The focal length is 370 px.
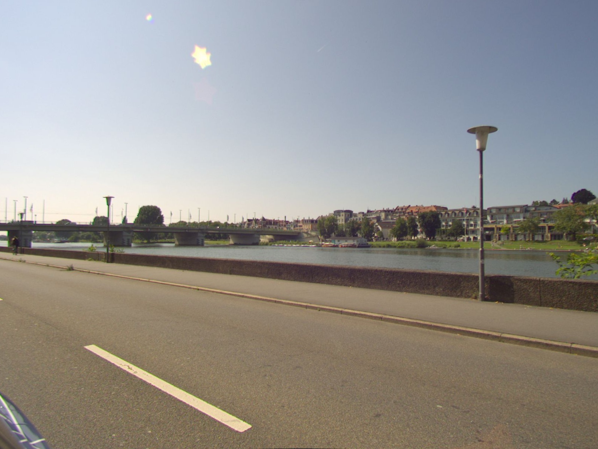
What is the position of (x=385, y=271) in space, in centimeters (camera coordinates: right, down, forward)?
(242, 126, 1035)

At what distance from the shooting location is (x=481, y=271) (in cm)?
849

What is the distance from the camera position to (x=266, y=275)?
13.5 m

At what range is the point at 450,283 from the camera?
909cm

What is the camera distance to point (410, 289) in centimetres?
979

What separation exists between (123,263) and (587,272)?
2120cm

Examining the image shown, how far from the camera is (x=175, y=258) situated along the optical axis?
1776 centimetres

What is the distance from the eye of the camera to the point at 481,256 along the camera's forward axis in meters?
8.53

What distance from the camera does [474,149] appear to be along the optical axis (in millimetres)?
8535

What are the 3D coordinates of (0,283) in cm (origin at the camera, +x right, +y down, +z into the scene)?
(-1028, 196, 1295)

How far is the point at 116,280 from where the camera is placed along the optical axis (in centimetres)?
1427

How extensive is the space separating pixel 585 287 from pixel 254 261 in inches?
402

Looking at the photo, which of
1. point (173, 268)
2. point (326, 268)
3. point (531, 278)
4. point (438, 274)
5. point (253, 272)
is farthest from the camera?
point (173, 268)

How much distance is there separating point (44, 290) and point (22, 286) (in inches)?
58.5

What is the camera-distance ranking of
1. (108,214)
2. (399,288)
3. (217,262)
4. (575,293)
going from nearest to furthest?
(575,293)
(399,288)
(217,262)
(108,214)

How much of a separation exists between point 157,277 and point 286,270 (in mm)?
5454

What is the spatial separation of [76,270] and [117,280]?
17.8 ft

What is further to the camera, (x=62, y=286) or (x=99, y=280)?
(x=99, y=280)

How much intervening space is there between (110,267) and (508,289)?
19362mm

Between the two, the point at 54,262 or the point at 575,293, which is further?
the point at 54,262

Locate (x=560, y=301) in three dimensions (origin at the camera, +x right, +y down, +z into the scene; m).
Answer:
(5.40, 1.55, 7.64)

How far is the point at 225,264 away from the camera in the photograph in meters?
15.2

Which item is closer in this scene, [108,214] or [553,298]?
[553,298]
